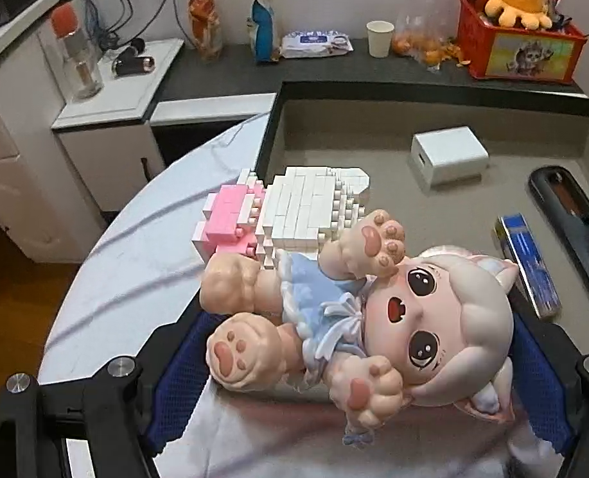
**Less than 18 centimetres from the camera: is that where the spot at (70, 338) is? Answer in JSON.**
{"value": false}

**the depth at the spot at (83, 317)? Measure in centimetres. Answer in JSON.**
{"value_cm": 25.0}

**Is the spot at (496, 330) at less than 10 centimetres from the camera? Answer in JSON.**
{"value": true}

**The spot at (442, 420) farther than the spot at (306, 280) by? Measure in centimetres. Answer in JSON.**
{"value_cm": 10.7}

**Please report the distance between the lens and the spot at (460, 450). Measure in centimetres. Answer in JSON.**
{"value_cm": 18.3}

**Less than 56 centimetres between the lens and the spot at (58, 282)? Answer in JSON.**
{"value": false}

